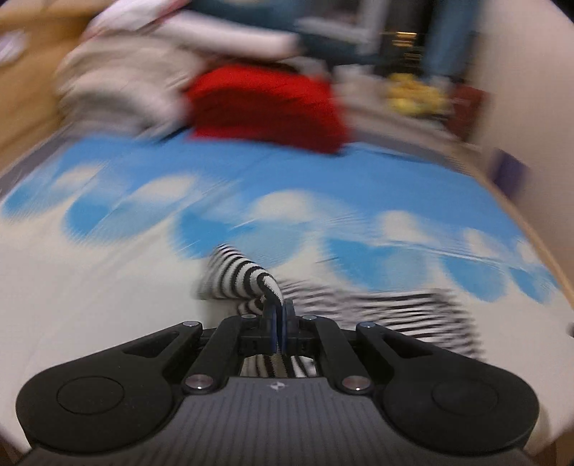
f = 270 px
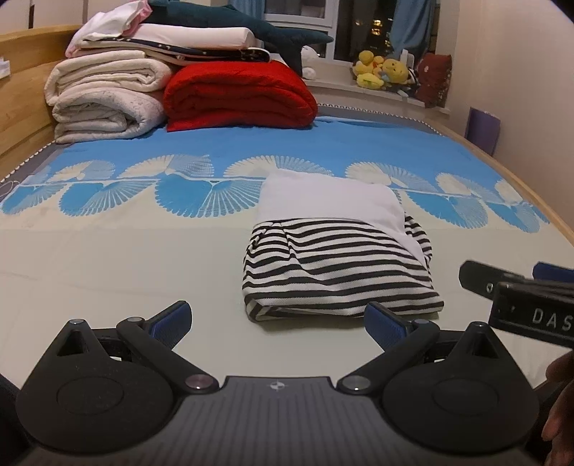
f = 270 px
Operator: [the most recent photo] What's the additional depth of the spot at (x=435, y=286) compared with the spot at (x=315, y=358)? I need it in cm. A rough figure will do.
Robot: 10cm
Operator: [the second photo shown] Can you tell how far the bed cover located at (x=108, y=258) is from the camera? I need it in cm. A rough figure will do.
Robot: 40cm
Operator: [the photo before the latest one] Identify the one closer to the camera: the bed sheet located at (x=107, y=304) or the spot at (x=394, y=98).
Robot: the bed sheet located at (x=107, y=304)
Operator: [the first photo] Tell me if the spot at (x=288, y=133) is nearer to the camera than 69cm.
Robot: no
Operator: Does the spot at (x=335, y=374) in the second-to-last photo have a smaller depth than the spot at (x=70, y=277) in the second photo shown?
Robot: yes
